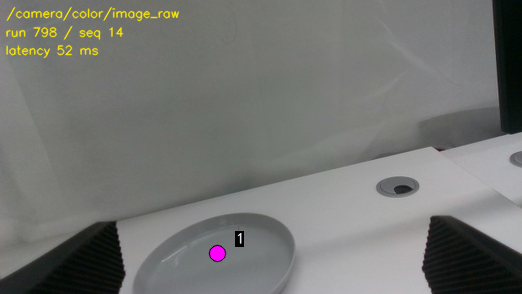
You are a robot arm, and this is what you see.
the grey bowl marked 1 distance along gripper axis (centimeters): 28.6
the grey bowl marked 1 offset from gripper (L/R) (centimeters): 6.2 to the left
